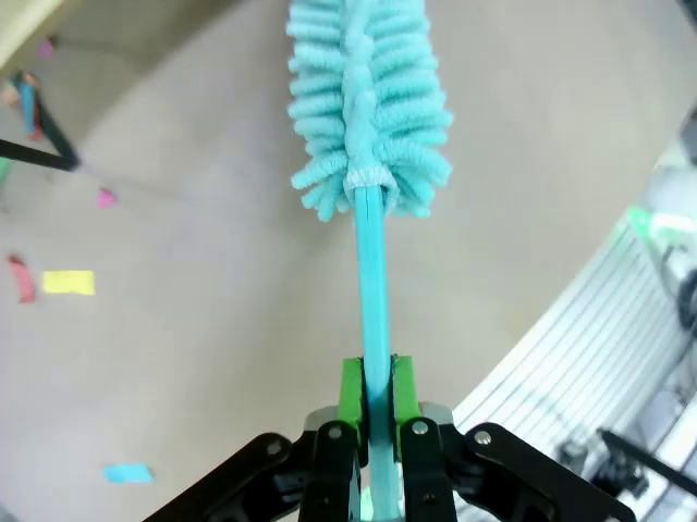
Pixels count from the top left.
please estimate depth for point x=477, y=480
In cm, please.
Close to 9.2 cm.

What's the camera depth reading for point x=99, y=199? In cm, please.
Estimated at 27.1 cm.

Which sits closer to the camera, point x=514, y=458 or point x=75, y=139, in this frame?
Point x=514, y=458 is closest.

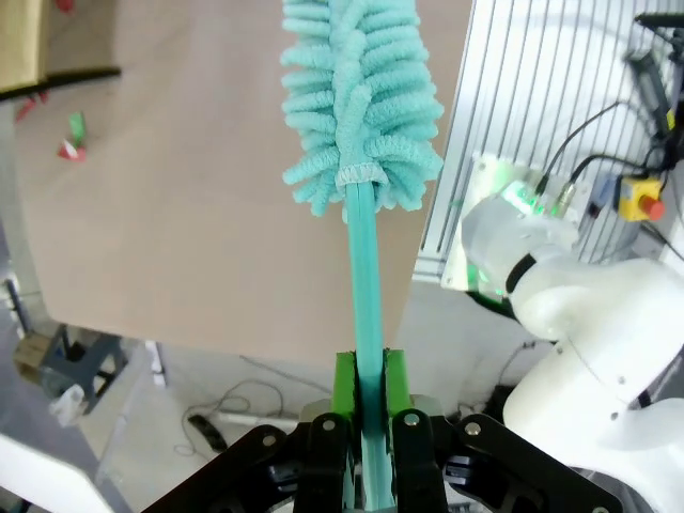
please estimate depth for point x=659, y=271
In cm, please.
Close to 28.7 cm.

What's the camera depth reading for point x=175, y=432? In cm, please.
Estimated at 201.7 cm.

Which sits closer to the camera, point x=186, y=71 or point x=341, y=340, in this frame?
Point x=186, y=71 is closest.

